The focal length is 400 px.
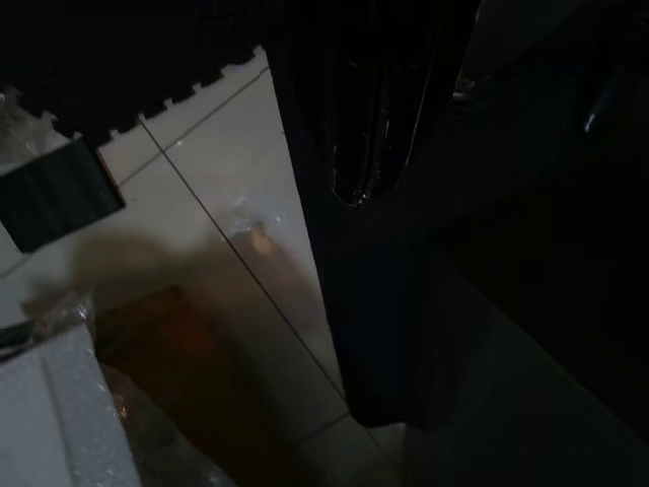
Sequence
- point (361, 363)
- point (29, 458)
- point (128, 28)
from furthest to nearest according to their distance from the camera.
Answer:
point (361, 363) → point (128, 28) → point (29, 458)

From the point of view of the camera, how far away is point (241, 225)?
26.62 inches

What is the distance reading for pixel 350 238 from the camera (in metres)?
0.672

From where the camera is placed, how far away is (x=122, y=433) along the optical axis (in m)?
0.333

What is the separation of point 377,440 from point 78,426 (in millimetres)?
575

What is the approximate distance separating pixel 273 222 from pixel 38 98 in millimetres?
372

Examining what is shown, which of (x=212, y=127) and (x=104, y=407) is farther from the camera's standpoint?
(x=212, y=127)

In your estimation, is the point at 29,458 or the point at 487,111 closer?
the point at 29,458

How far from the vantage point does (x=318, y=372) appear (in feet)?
2.410

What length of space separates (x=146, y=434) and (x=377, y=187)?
38.9cm

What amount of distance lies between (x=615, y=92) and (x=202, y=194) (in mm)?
650

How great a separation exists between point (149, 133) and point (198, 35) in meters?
0.179

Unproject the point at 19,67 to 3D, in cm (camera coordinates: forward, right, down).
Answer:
(52.0, -39.3, -23.4)

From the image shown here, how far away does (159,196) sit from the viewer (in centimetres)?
67.0

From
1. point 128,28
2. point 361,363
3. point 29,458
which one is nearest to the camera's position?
point 29,458

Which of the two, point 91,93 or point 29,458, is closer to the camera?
point 29,458

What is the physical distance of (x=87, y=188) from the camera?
655 millimetres

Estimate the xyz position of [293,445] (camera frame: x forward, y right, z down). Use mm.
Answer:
(777, -59, 382)

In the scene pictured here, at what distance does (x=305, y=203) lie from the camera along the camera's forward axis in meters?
0.664

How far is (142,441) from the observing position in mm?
373

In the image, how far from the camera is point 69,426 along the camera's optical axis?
0.335 m

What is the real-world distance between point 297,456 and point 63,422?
1.779 feet

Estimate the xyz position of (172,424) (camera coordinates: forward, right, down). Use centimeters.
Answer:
(42.0, -15.9, 18.4)
